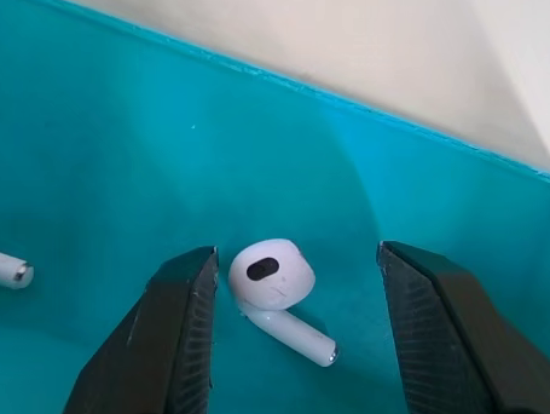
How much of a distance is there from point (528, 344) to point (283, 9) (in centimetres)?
9.2

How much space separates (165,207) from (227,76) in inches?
1.40

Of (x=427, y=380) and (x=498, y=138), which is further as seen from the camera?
(x=498, y=138)

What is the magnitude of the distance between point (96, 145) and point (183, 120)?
0.02 metres

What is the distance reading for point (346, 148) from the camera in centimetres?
12.4

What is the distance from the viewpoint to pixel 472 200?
130mm

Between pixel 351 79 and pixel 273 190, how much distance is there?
1.34 inches

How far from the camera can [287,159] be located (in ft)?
0.40

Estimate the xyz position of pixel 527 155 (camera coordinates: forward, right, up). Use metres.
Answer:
(0.130, 0.068, 0.014)

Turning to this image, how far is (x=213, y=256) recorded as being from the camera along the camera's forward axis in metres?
0.09

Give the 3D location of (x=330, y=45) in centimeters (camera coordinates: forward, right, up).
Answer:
(12.1, 1.4, 4.0)

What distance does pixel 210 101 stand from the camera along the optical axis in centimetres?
11.8

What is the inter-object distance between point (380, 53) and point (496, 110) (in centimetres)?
3.5

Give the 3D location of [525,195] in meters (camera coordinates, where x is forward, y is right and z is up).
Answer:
(0.132, 0.069, 0.003)

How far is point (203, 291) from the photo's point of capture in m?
0.08

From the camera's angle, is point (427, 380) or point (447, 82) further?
point (447, 82)

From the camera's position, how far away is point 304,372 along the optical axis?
0.382ft

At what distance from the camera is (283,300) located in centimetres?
10.7

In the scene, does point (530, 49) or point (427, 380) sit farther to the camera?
point (530, 49)

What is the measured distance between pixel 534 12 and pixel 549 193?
0.159ft

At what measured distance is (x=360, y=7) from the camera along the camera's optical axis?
122 millimetres
